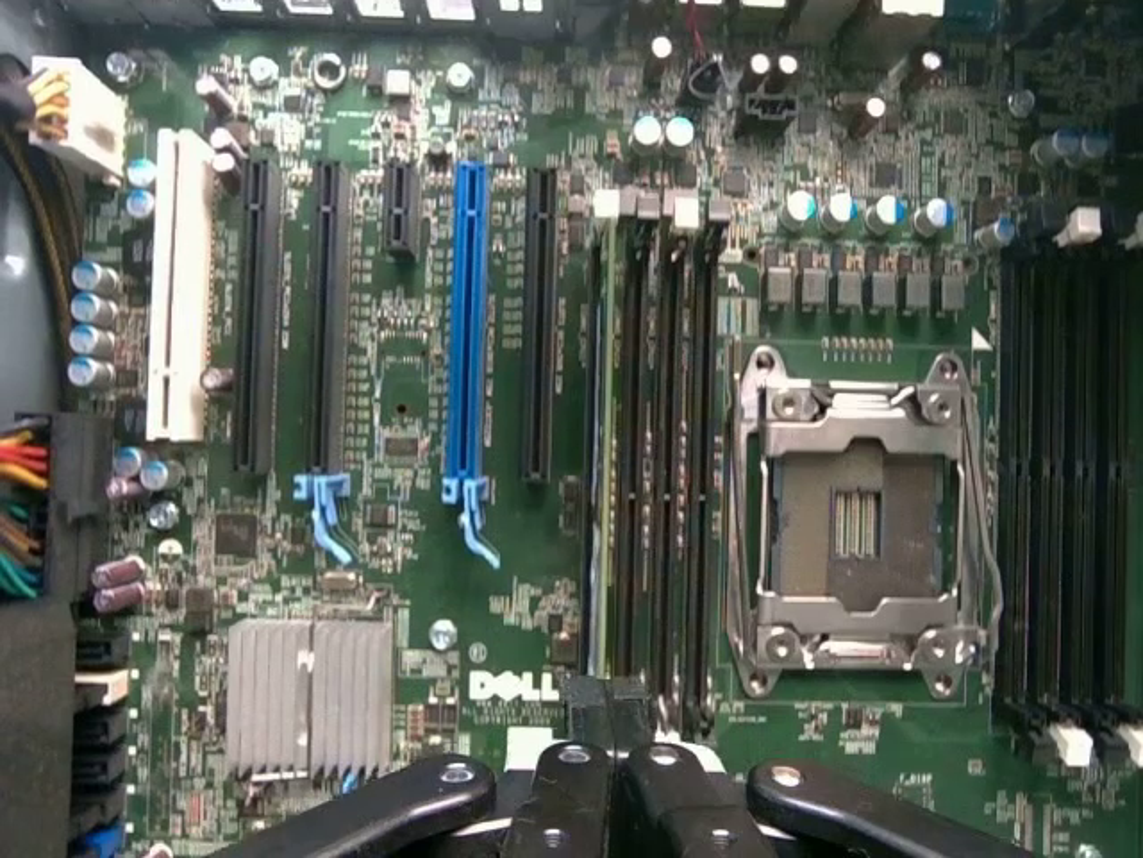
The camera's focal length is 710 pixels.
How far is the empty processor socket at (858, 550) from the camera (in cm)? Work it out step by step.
Physical size ≈ 8.4 cm
Edges: (857, 668), (860, 380)
Size in pixels = √((860 − 857)² + (668 − 380)²) = 288 px
Distance from the camera = focal length × physical size / size in pixels = 710 × 8.4 / 288 = 20.7 cm
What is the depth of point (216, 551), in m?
0.205
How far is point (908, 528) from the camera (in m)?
0.209
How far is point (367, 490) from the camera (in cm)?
20.7
